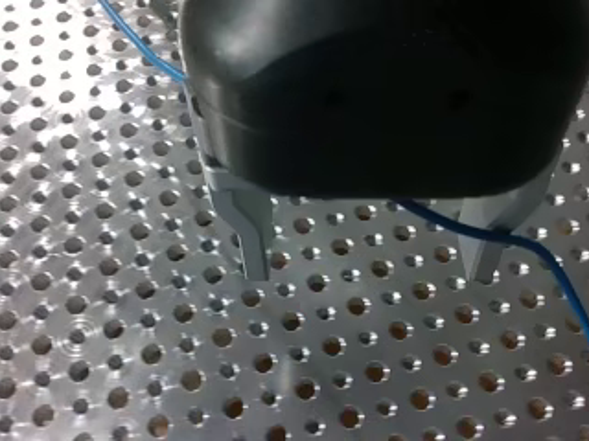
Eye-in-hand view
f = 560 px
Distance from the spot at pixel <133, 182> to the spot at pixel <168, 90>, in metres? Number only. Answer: 0.055
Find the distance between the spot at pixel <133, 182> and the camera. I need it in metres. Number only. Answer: 0.268
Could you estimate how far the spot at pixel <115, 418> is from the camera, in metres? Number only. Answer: 0.218
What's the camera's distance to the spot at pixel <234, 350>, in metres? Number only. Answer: 0.228
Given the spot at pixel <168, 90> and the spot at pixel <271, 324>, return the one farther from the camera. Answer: spot at pixel <168, 90>
